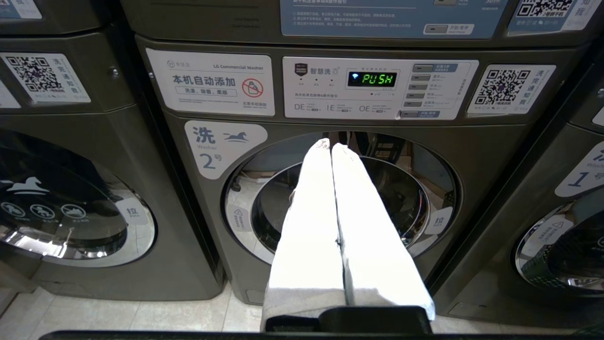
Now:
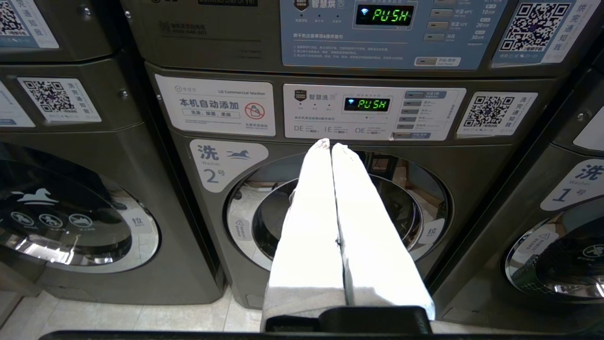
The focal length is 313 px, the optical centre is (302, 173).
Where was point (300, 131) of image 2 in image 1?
[301, 109]
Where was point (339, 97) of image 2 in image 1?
[342, 71]
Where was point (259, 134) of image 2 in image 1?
[258, 114]
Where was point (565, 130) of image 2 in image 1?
[583, 107]
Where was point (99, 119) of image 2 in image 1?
[88, 99]
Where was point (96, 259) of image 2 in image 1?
[89, 253]
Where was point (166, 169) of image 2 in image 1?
[161, 155]
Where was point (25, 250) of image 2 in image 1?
[16, 243]
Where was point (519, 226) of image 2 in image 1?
[531, 214]
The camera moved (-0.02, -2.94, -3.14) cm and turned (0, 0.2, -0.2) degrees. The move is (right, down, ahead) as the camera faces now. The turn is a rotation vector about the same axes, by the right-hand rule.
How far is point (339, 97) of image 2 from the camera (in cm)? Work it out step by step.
Same point in image 1: (342, 71)
Lens distortion: small
Corrected for the turn = (342, 71) rotated by (0, -0.2, 0.2) degrees = (341, 71)
Parallax in y = 71 − 97 = -26 px
Pixels from centre = 71 − 173 = -102 px
Depth = (focal length × move down − pixels from centre × move ahead) ÷ parallax = (313 × (-2.94) − (-102) × (-3.14)) ÷ (-26) = (-920.22 − 320.28) ÷ (-26) = -1240.5 ÷ (-26) = 47.7 cm
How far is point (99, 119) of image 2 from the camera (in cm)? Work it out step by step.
Same point in image 1: (88, 99)
Lens distortion: small
Corrected for the turn = (88, 99) rotated by (0, -0.2, 0.2) degrees = (87, 98)
Parallax in y = 98 − 119 = -21 px
Pixels from centre = 98 − 173 = -75 px
Depth = (focal length × move down − pixels from centre × move ahead) ÷ parallax = (313 × (-2.94) − (-75) × (-3.14)) ÷ (-21) = (-920.22 − 235.5) ÷ (-21) = -1155.72 ÷ (-21) = 55.0 cm
